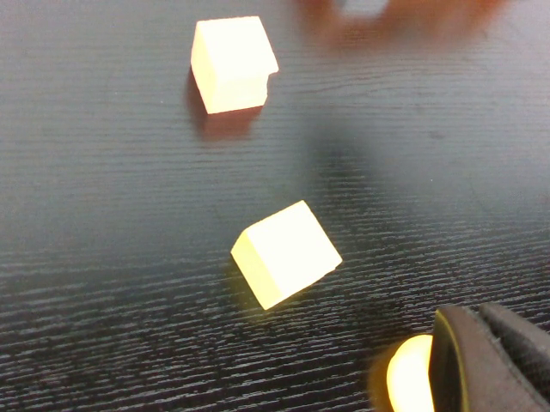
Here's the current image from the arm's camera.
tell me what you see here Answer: a dark wood-grain surface with two bright, pale blocks on it, a rounded yellow thing partly hidden by a dark gripper part at the bottom right, and a blurry reddish-brown shape at the top.
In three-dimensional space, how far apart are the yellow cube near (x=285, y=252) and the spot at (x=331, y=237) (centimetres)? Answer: 6.0 cm
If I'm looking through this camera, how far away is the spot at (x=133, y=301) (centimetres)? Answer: 25.6 cm
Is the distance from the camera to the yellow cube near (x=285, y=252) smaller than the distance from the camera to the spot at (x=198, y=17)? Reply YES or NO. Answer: YES
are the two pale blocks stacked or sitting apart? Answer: they're sitting apart on the table.
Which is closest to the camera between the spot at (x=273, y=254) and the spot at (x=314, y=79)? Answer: the spot at (x=273, y=254)
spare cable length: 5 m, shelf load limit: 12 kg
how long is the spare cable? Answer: 5 m
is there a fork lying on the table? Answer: no, there's no fork in view.
